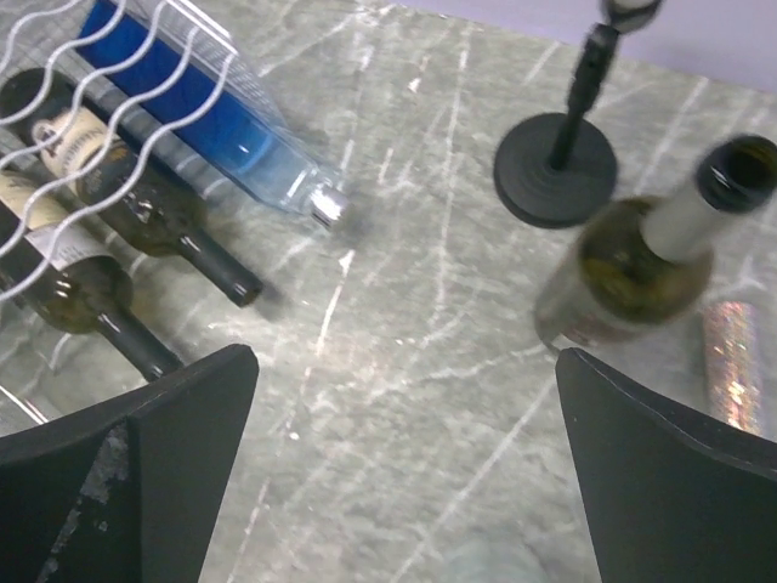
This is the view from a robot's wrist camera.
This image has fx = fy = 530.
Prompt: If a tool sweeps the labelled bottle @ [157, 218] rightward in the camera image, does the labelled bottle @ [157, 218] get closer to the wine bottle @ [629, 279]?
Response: yes

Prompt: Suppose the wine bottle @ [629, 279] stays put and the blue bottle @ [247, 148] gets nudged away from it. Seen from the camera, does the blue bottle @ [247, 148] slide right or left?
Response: left

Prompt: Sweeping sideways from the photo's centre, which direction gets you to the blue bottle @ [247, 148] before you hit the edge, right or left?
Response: left

